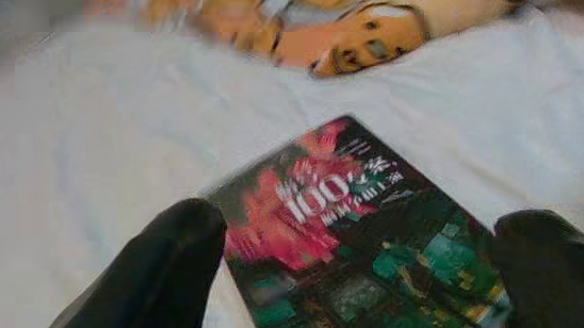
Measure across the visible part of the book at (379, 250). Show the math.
Physical span: about 14.4 cm
Edges: (256, 325), (456, 204)
Span in the image = sqrt((456 - 256)^2 + (325 - 204)^2) = 234 px
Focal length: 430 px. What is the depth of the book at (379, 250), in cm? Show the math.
Distance from the camera = focal length * physical span / span in the image = 430 * 14.4 / 234 = 26.5 cm
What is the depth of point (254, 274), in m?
0.267
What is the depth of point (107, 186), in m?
0.395
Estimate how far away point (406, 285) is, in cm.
24.1
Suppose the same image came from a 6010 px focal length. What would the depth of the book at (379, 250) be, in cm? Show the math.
Distance from the camera = focal length * physical span / span in the image = 6010 * 14.4 / 234 = 369.8 cm
